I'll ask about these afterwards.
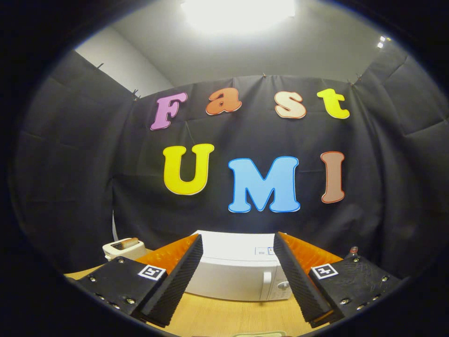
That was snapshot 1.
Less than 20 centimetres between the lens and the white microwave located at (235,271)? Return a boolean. False
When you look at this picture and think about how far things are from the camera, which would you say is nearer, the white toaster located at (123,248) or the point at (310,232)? The white toaster located at (123,248)
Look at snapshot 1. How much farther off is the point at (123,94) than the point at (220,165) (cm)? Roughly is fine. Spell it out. Nineteen centimetres
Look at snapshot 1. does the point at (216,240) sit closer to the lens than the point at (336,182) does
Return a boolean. True
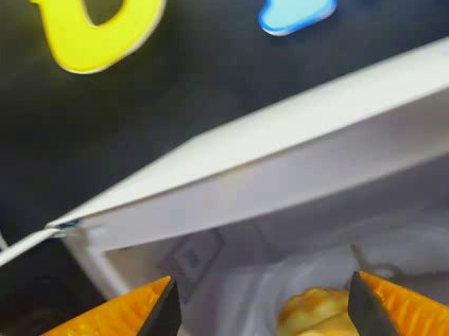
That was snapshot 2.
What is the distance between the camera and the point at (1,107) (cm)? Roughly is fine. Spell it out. Sixty-four centimetres
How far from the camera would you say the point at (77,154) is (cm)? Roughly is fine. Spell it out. Sixty-one centimetres
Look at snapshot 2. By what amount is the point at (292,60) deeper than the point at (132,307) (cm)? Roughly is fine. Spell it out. Thirty-two centimetres
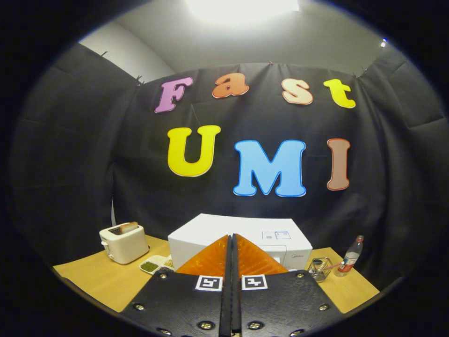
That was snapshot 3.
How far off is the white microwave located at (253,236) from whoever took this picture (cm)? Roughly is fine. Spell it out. Forty-one centimetres
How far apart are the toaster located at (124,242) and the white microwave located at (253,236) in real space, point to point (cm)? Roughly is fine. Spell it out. Fifty centimetres
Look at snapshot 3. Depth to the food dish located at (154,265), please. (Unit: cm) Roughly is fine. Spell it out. Forty-five centimetres
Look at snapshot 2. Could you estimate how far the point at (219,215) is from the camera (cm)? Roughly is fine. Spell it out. Fourteen centimetres
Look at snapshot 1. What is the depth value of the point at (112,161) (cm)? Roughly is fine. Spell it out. Eighty-seven centimetres
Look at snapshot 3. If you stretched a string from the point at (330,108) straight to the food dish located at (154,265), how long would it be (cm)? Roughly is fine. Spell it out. One hundred twenty-three centimetres
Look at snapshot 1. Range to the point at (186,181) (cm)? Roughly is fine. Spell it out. Seventy-eight centimetres
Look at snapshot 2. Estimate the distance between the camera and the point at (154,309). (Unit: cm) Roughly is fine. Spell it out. Thirteen centimetres
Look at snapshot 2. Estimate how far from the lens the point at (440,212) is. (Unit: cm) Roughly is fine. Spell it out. Thirty-three centimetres
